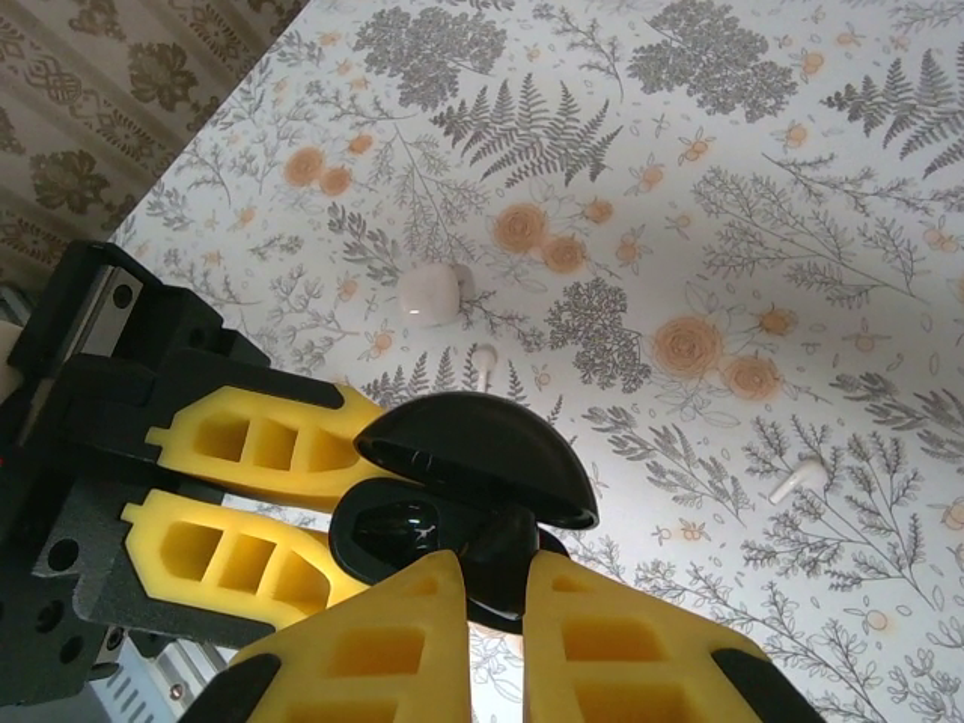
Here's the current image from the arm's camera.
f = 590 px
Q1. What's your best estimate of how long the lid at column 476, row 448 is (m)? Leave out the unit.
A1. 0.040

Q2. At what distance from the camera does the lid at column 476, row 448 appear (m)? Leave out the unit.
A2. 0.104

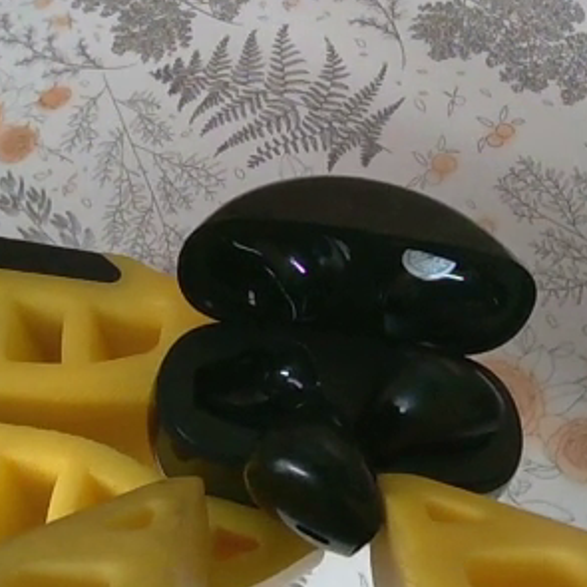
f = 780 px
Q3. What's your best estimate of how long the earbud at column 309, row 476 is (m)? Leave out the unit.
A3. 0.016

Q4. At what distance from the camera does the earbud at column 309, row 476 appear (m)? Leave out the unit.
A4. 0.082

